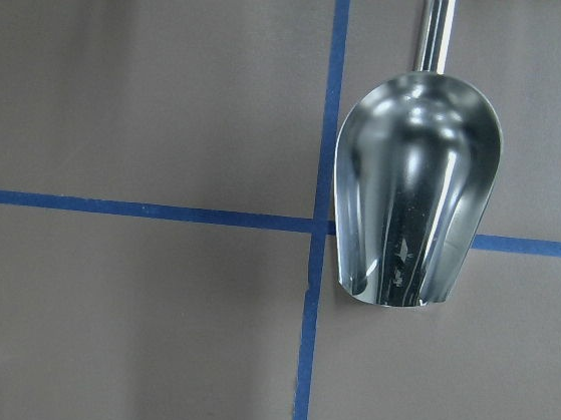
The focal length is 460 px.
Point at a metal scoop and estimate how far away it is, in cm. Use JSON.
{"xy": [413, 191], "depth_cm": 29.1}
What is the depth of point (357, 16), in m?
0.33
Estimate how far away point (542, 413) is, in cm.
30.9
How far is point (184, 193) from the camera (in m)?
0.34
